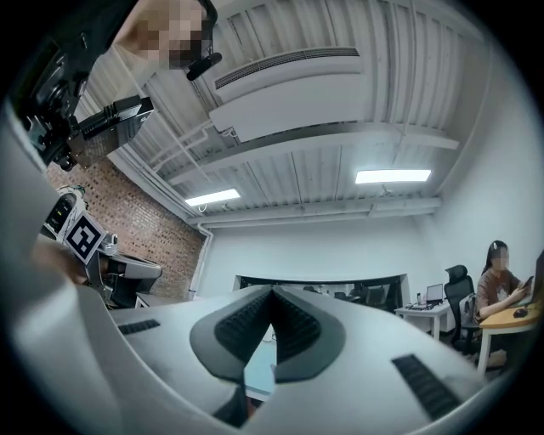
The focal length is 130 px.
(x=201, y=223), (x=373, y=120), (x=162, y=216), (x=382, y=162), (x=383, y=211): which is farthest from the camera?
(x=201, y=223)

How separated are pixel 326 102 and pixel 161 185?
2799mm

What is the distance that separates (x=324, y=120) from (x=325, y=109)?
11.4 cm

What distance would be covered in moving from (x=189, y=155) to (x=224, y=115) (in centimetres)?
78.6

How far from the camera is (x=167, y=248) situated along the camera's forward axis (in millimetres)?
2262

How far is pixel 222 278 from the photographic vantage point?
2572mm

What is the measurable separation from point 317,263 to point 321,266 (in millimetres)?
91

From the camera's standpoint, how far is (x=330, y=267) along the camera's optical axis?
2137 millimetres

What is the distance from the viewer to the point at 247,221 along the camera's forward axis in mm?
2611

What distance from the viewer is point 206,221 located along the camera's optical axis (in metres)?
2.71

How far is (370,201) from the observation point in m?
1.84

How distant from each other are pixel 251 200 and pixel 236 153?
1335 mm

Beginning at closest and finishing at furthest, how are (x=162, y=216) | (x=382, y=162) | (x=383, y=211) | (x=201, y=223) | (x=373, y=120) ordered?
(x=373, y=120) < (x=382, y=162) < (x=383, y=211) < (x=162, y=216) < (x=201, y=223)

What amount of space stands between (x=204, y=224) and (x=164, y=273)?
4.739 feet

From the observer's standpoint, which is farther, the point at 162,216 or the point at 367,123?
the point at 162,216

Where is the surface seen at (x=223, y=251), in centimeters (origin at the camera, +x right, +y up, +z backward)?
(-119.0, -86.7, -293.1)

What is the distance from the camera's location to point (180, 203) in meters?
2.33

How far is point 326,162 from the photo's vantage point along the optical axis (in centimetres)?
178.8

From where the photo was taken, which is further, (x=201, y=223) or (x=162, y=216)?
(x=201, y=223)

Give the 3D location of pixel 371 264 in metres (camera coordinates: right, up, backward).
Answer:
(1.789, -0.890, -1.889)

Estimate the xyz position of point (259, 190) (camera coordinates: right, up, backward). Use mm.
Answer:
(-250, 483, -2486)

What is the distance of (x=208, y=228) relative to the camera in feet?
10.70

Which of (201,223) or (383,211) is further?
(201,223)
